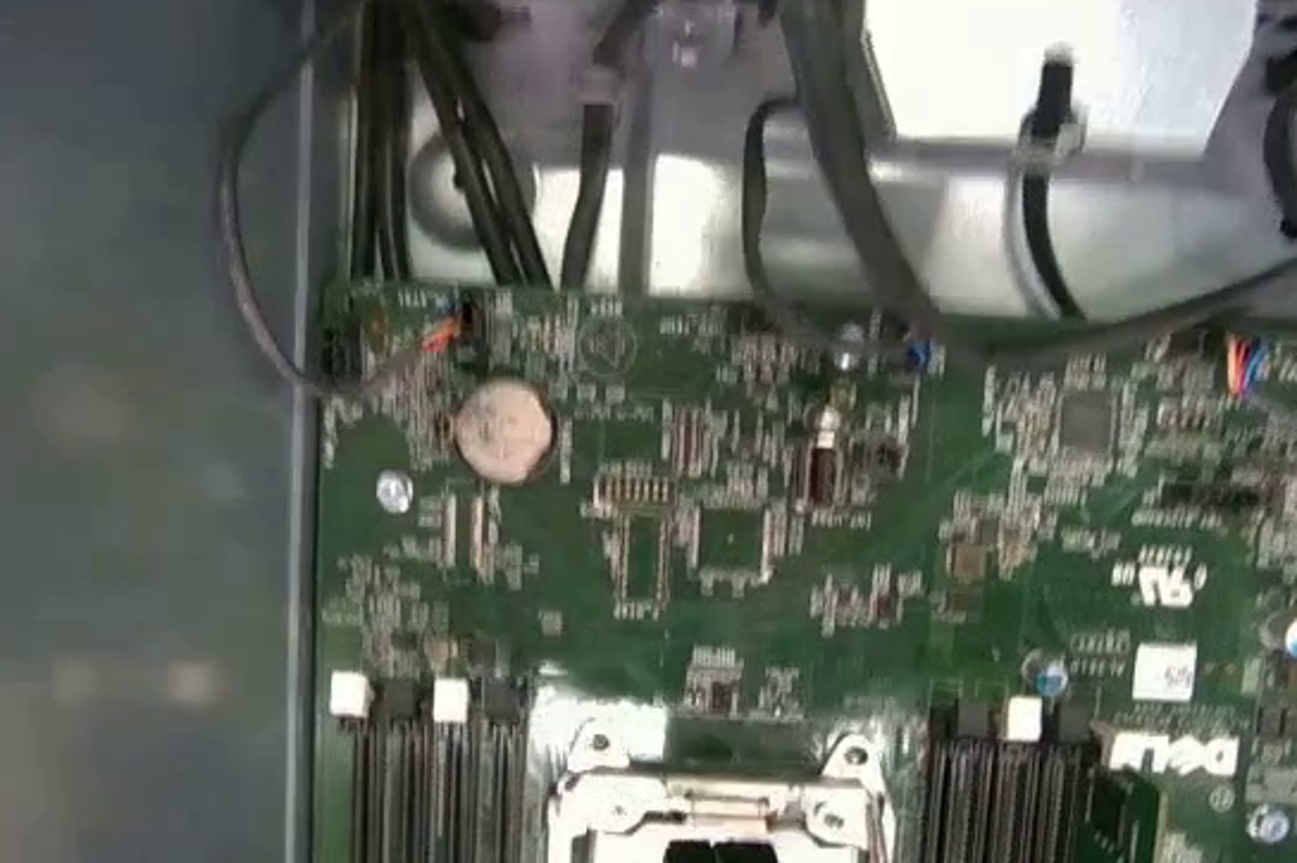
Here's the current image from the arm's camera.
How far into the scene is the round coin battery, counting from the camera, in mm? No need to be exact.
196 millimeters
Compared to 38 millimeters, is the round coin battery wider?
no
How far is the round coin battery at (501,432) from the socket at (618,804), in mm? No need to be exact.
83 millimeters
